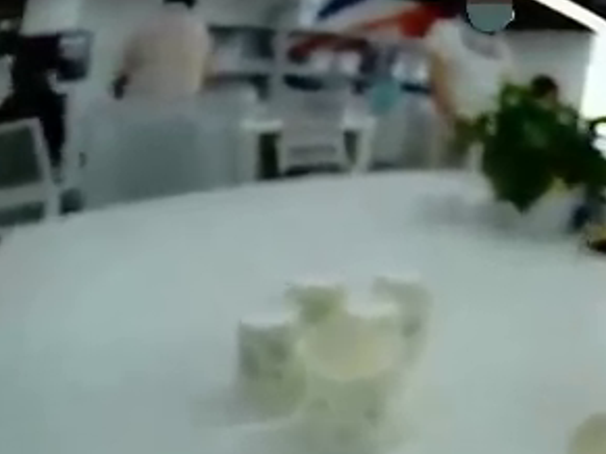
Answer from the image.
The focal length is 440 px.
(1) Find the distance between the point at 342,171 and the camera. Answer in m. A rough figure will do. Digits only.
Solution: 3.1
(2) Please tell me the depth of the point at 165,40 as seen from the camera. Answer in m. A rough figure will do. Digits only.
Solution: 2.2
(3) Pick the nearer of the point at 186,323 and the point at 582,238.
Solution: point at 186,323
(4) Please tell me the depth of the point at 240,36 as seen from the camera. Answer in m. A rough figure will do. Digits only.
Solution: 4.9
(5) Say the depth of the point at 511,34. Answer in m. A rough figure will do. Digits only.
Solution: 5.6
(6) If you stretched a string from the point at 511,34 straight to the point at 240,36, how long would it be? Answer in m. A rough figure will do. Digits only.
Solution: 3.8
(7) depth from camera for the point at 163,11
Answer in m. A rough figure will do. Digits only.
Solution: 2.3
